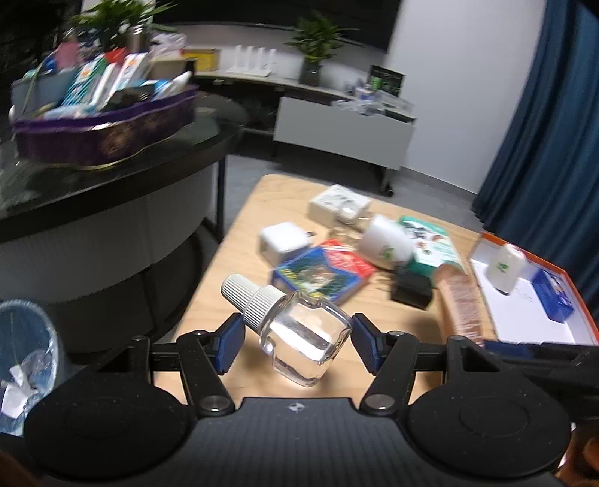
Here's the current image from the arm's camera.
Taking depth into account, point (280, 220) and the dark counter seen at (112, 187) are 0.198 metres apart.
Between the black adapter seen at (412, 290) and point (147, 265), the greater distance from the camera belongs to point (147, 265).
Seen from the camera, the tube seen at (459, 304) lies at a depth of 0.183 metres.
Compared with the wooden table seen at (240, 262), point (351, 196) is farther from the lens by 0.102 metres.
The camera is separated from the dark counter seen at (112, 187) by 0.232 metres.
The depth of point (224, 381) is 0.173 metres.
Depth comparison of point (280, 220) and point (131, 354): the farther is point (280, 220).
